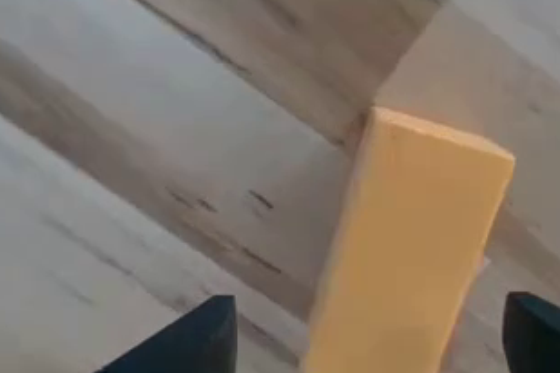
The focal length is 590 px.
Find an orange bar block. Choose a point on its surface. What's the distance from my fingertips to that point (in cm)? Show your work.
Where the fingertips would meet: pixel (378, 317), depth: about 10.9 cm
Orange bar block: pixel (410, 258), depth: about 12.6 cm
Ahead = object depth - fingertip depth = 12.6 - 10.9 = 1.7 cm
Right of the fingertips: about 0.9 cm
Down from the fingertips: about -1.0 cm
Total distance = sqrt(ahead^2 + right^2 + down^2) = sqrt(1.7^2 + 0.9^2 + (-1.0)^2) = 2.2 cm
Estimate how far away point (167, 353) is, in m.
0.080
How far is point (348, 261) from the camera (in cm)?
12.7
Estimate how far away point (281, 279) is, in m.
0.160
